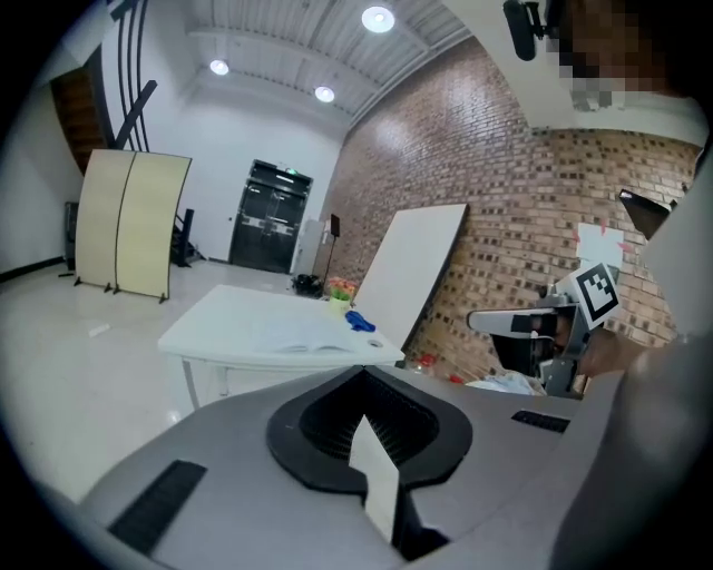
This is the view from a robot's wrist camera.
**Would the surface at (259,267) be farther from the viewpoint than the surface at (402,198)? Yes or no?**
Yes

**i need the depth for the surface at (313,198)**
5.15 m

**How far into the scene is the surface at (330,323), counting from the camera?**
0.75 m

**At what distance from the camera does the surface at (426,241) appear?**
1.39 m

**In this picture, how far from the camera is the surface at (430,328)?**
1.37 m

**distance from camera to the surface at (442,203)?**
1.43 m

